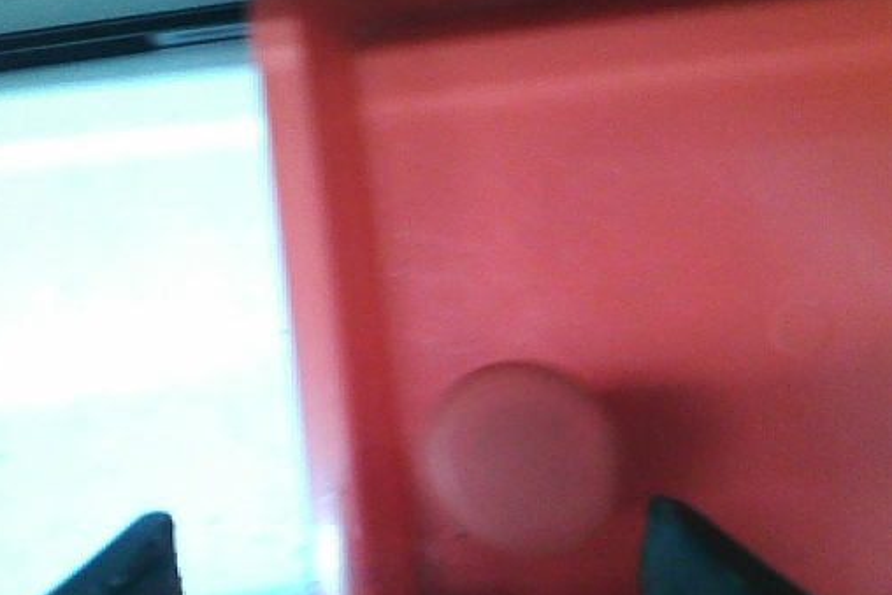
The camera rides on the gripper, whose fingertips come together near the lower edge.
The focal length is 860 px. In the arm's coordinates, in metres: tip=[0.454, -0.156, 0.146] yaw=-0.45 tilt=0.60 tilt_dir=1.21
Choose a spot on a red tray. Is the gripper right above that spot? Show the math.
Red tray: at (685, 197)
Spot straight below the gripper: (454, 560)
Gap right in the picture ≈ 0.070 m
Gap up in the picture ≈ 0.099 m
Picture right, in the arm's axes = (cos(yaw), sin(yaw)) = (cos(-0.45), sin(-0.45)) = (0.900, -0.435)
Picture up, in the arm's axes = (-sin(yaw), cos(yaw)) = (0.435, 0.900)
Move = gap right * picture right + gap up * picture up = 0.070 * (0.900, -0.435) + 0.099 * (0.435, 0.900) = (0.106, 0.059) m
Target = tip + move = (0.454, -0.156) + (0.106, 0.059) = (0.560, -0.097) m
Length of the move = sqrt(0.106^2 + 0.059^2) = 0.121 m
Lined up (within 0.02 m)? 0.121 >= 0.02, so no
